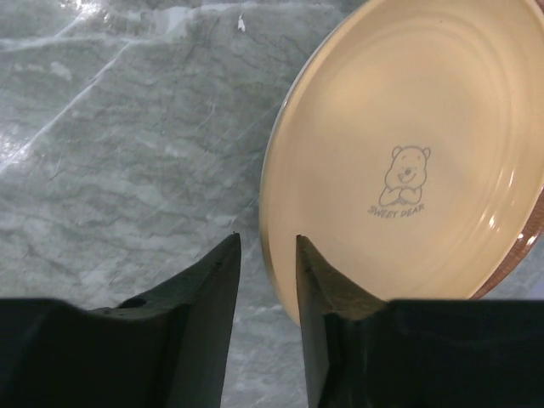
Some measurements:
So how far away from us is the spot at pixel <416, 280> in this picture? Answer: Somewhere near 22.5 centimetres.
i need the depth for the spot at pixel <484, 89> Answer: The camera is 18.8 centimetres from the spot at pixel <484, 89>.
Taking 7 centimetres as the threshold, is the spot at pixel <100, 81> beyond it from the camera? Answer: yes
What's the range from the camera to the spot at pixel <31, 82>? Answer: Maybe 14.5 centimetres.
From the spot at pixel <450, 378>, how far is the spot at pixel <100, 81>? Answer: The distance is about 17.2 centimetres.
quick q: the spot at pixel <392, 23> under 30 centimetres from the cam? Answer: yes
